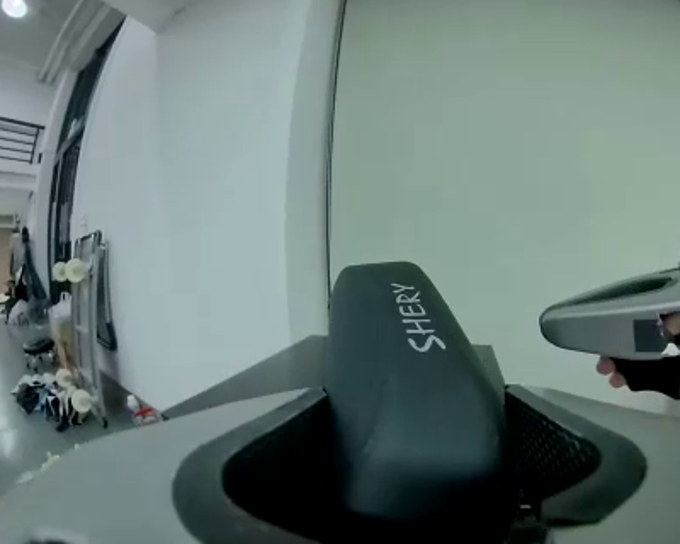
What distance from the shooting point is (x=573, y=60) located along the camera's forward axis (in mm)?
498

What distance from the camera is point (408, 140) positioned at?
0.798m

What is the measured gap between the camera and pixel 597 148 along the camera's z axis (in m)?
0.509

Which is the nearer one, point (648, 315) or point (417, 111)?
point (648, 315)

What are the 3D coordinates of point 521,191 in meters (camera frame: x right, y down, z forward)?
(0.555, -0.261, 0.646)

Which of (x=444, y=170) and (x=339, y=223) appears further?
(x=339, y=223)

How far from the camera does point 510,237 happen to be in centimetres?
67.2

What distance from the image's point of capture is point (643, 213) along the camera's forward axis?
0.448 m

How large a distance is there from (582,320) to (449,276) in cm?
69.9

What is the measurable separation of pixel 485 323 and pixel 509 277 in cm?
17.1

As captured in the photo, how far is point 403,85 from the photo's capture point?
79.2 cm

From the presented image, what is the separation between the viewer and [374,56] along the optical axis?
0.835 metres

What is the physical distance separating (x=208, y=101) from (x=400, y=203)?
2.939 ft

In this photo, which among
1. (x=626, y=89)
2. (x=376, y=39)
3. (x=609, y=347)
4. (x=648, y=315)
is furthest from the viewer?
(x=376, y=39)

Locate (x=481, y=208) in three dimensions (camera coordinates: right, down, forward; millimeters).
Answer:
(439, -206, 707)

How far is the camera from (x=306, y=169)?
0.834 m

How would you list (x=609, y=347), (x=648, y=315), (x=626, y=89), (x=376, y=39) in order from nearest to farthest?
(x=648, y=315)
(x=609, y=347)
(x=626, y=89)
(x=376, y=39)

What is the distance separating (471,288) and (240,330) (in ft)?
2.575

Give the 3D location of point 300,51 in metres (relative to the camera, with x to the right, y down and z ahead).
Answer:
(-0.181, -0.736, 0.735)

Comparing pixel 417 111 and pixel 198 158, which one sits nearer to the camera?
pixel 417 111

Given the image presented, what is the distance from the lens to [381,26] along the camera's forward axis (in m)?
0.816

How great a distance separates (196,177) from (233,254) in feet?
1.231

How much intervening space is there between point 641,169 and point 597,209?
0.253 meters
